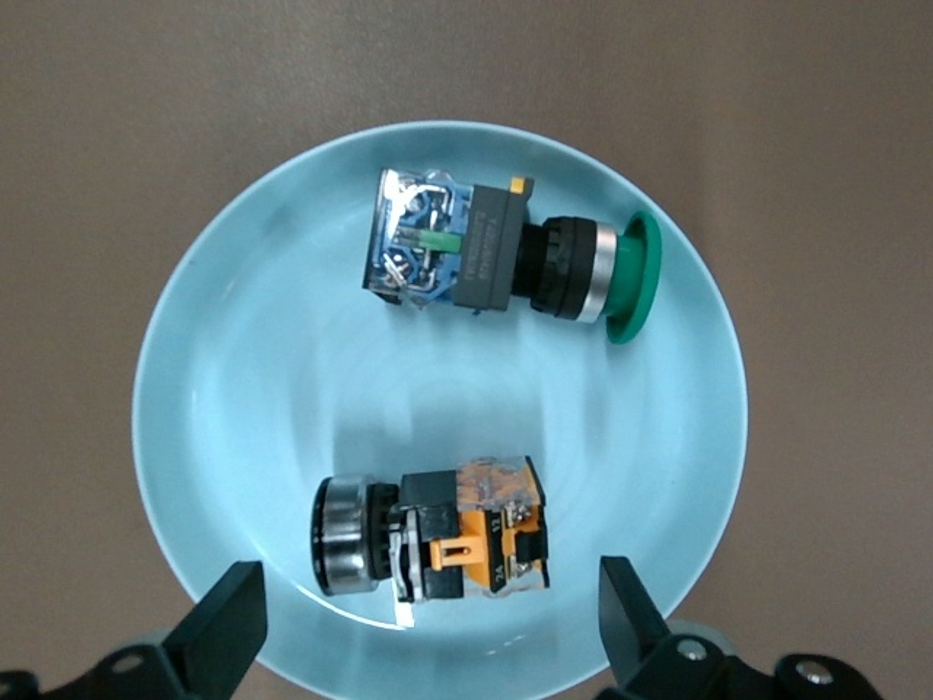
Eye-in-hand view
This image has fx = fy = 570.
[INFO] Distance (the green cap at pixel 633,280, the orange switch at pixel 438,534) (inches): 3.5
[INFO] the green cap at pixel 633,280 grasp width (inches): 0.5
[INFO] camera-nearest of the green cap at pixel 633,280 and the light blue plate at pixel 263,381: green cap
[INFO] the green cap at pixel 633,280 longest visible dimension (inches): 1.4
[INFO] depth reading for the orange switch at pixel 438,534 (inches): 6.2
